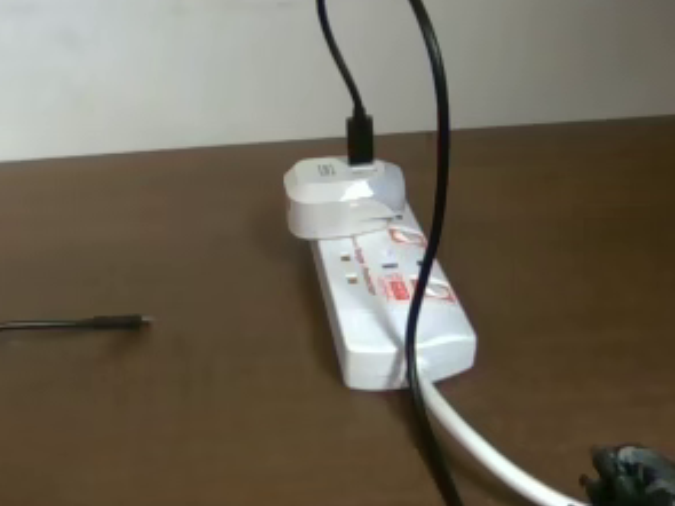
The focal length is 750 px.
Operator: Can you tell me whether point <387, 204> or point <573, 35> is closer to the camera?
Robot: point <387, 204>
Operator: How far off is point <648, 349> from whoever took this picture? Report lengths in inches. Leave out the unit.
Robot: 15.8
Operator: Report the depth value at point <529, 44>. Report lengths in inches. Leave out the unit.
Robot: 24.6
